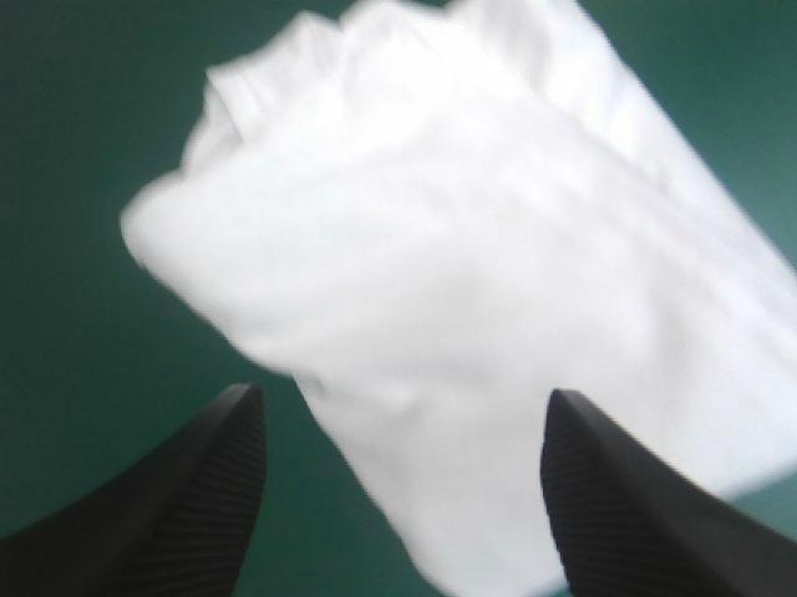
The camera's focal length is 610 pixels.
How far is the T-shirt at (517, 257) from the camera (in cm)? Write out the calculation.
Real size ≈ 18.7 cm
Edge pixels: (316, 419), (677, 129)
Apparent size = √((677 − 316)² + (419 − 129)²) = 463 px
Distance from the camera = focal length × real size / apparent size = 610 × 18.7 / 463 = 24.6 cm
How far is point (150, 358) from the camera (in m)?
0.293
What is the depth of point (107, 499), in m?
0.079
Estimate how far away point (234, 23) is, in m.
0.323
